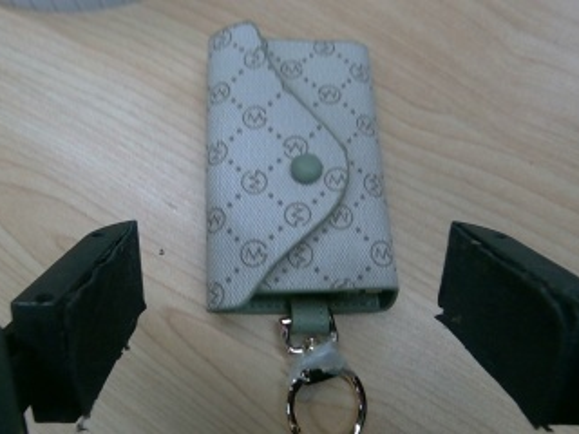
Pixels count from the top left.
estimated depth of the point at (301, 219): 12 cm
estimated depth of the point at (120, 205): 15 cm
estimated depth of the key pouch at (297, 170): 13 cm
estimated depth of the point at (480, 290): 8 cm
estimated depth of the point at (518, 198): 17 cm
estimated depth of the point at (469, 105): 18 cm
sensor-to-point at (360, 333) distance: 14 cm
